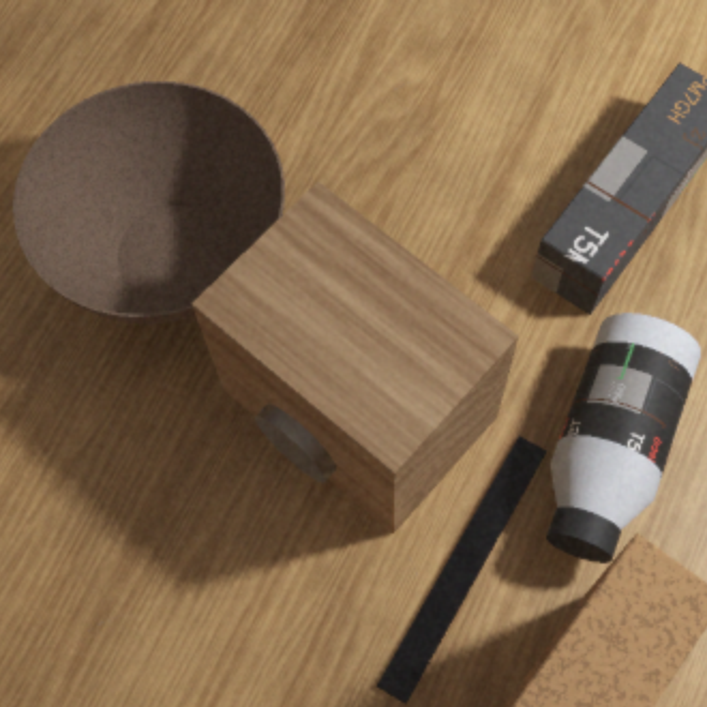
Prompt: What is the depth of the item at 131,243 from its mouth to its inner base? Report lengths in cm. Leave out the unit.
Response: 5.7

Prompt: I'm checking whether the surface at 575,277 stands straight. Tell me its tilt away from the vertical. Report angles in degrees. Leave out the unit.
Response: 0

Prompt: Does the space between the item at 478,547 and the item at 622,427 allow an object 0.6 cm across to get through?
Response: Yep.

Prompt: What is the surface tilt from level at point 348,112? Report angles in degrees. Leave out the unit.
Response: 0

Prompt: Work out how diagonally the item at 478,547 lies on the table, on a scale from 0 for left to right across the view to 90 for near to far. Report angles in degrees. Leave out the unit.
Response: 59

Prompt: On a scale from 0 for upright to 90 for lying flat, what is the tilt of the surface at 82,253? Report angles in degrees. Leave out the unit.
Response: 37

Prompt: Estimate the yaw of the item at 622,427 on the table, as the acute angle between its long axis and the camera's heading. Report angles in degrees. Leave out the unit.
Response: 26

